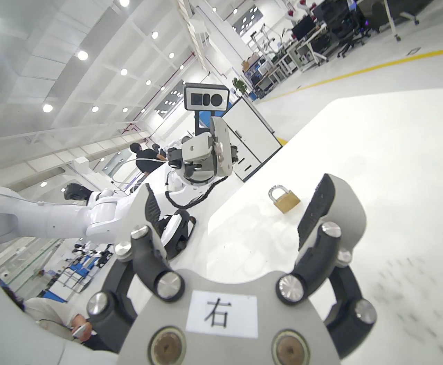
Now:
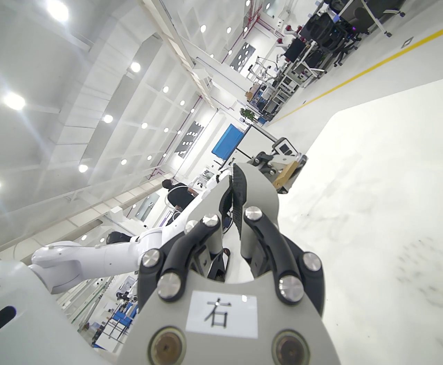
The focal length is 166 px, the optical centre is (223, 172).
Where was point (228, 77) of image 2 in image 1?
[228, 39]
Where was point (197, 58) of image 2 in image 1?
[197, 8]
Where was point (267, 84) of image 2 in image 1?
[266, 58]
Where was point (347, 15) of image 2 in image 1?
[364, 6]
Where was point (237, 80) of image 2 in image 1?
[237, 44]
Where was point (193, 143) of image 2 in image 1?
[176, 104]
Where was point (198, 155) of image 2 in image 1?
[180, 118]
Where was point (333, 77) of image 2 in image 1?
[333, 68]
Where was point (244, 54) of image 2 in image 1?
[249, 18]
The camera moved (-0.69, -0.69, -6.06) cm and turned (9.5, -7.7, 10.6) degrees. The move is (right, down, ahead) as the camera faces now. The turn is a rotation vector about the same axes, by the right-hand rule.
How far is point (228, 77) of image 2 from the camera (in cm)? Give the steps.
In image 1: (228, 39)
Lens distortion: too large to triangulate
Depth by eye ≈ 523.5 cm
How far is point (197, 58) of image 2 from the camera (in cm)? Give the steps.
In image 1: (197, 8)
Lens distortion: too large to triangulate
Depth by eye ≈ 510.4 cm
